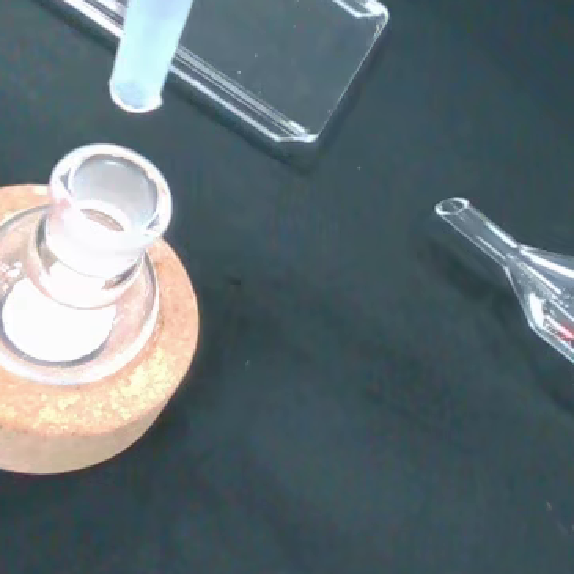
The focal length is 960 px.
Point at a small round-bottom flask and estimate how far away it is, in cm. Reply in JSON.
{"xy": [60, 279], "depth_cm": 24.0}
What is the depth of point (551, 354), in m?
0.386
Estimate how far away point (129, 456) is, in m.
0.286
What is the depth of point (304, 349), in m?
0.333
